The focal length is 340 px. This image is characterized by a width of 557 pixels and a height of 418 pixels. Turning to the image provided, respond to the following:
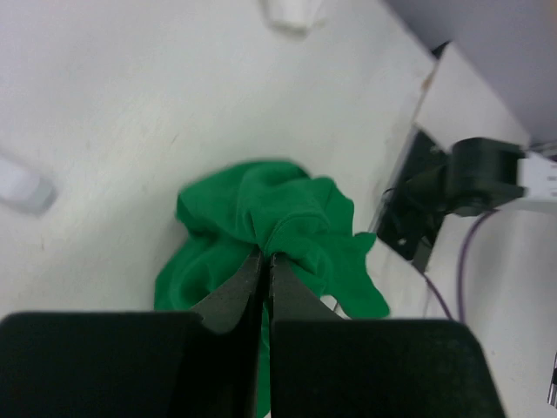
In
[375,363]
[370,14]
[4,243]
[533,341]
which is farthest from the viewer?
[533,341]

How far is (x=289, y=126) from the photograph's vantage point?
17.14 inches

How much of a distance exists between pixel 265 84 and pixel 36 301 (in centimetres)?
33.6

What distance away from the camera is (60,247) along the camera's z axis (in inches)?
12.05

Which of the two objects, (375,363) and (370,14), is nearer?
(375,363)

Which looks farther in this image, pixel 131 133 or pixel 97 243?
pixel 131 133

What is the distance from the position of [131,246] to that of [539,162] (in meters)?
0.456

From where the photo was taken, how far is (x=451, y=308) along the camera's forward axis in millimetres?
530

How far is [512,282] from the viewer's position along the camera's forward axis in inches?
24.14

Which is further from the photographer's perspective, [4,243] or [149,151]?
[149,151]

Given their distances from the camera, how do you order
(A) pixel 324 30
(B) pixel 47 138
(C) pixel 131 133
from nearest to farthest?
(B) pixel 47 138, (C) pixel 131 133, (A) pixel 324 30

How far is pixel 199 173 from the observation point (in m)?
0.374

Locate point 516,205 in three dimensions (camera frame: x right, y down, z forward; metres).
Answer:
(0.277, -0.008, 0.400)

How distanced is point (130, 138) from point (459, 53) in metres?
0.581

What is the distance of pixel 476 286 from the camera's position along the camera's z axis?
0.564 m

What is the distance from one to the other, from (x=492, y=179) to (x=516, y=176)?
0.031 meters

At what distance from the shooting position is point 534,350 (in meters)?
0.624

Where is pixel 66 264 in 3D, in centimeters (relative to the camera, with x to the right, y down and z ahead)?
(-19.9, 4.8, 30.7)

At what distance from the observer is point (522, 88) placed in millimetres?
613

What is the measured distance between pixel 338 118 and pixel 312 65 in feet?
0.265

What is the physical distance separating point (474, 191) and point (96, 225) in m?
0.403

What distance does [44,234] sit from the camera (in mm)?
302

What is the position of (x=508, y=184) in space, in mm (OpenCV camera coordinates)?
(255, -31, 381)
